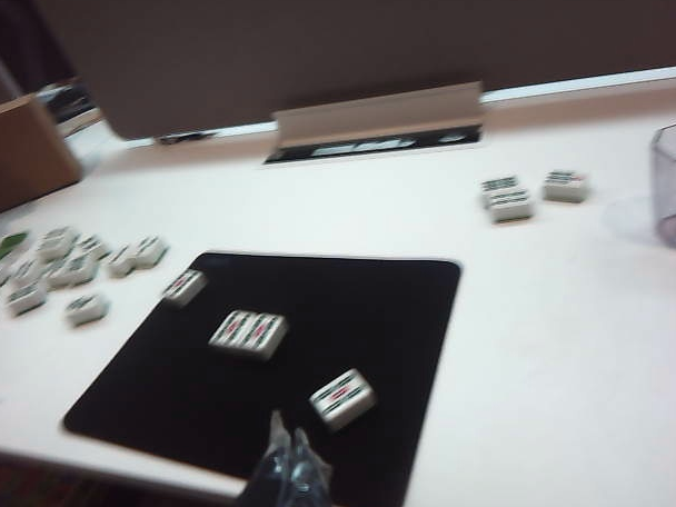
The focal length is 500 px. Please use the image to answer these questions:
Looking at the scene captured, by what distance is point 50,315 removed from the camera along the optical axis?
0.68 metres

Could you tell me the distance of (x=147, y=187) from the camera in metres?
0.94

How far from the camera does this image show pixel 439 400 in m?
0.43

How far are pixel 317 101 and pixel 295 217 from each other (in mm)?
301

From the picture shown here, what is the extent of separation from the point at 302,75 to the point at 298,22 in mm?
90

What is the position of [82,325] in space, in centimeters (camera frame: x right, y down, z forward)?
(-32.4, 9.1, 64.6)

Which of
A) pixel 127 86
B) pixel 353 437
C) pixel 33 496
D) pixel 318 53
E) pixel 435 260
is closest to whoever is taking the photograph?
pixel 353 437

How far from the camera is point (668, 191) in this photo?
460mm

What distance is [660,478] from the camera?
0.34 m

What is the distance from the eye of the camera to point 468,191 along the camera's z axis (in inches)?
25.97

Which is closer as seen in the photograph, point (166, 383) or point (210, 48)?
point (166, 383)

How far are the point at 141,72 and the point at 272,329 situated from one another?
0.70 m

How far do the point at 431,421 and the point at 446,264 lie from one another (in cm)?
19.4

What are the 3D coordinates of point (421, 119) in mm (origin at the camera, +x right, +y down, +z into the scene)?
(141, -225, 847)

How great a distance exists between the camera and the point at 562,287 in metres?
0.49

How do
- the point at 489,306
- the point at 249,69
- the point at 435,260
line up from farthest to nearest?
the point at 249,69
the point at 435,260
the point at 489,306

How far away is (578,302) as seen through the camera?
18.49 inches

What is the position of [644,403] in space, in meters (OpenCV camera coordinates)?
(0.229, 0.112, 0.381)

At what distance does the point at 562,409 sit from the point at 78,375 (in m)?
0.50

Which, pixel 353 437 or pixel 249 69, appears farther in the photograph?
pixel 249 69

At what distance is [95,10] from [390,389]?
861 mm

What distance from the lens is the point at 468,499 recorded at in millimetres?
360

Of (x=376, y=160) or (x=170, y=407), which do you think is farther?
(x=376, y=160)
